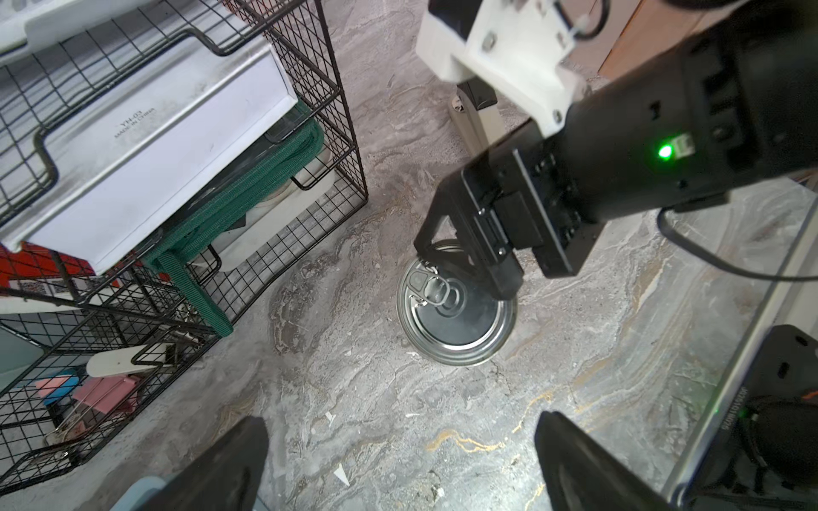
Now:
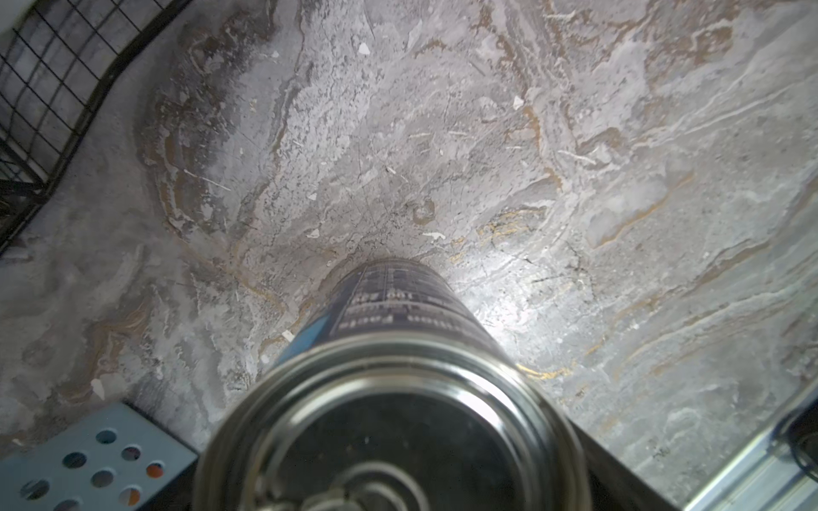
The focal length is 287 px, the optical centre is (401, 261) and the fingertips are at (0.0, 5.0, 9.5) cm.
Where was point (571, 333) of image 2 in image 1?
[500, 416]
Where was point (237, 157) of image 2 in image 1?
[314, 314]
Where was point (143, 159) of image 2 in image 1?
[270, 316]
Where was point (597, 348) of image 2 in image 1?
[519, 428]
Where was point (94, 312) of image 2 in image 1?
[226, 399]
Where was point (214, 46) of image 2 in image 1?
[311, 267]
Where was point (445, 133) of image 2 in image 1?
[416, 301]
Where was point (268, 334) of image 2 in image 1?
[317, 414]
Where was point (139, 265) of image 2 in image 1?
[255, 371]
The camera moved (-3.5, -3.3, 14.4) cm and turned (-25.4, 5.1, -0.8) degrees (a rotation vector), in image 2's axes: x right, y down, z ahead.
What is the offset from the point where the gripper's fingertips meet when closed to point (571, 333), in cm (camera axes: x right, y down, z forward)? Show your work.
Match in image 1: (500, 416)
Lens distortion: small
Without the rotation = (500, 416) rotated by (25.4, -5.1, 0.8) degrees = (461, 275)
Disparity in x = 461 - 571 = -110 px
Pixels from centre = 461 - 401 = 60 px
Depth = (focal length · move right - pixels from centre · move ahead) / disparity = (287 · (-3.5) - 60 · 14.4) / (-110) = (-1004.5 - 864) / (-110) = -1868.5 / (-110) = 17.0 cm
Right of the camera ≈ 10.1 cm
Down from the camera ≈ 4.0 cm
Offset = (right, down, depth) - fingertips = (10.1, 4.0, 17.0) - (0.0, 5.0, 9.5) = (10.1, -1.0, 7.5) cm
Between the fingers? no
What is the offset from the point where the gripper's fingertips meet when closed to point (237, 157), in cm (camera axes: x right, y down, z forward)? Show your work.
Match in image 1: (314, 314)
Lens distortion: small
Without the rotation = (314, 314) rotated by (25.4, -5.1, 0.8) degrees = (283, 182)
Disparity in x = 283 - 237 = 46 px
Pixels from centre = 283 - 401 = -118 px
Depth = (focal length · move right - pixels from centre · move ahead) / disparity = (287 · (-3.5) - (-118) · 14.4) / 46 = (-1004.5 - (-1699.2)) / 46 = 694.7 / 46 = 15.1 cm
Right of the camera ≈ -8.6 cm
Down from the camera ≈ -5.2 cm
Offset = (right, down, depth) - fingertips = (-8.6, -5.2, 15.1) - (0.0, 5.0, 9.5) = (-8.6, -10.2, 5.6) cm
Between the fingers? no
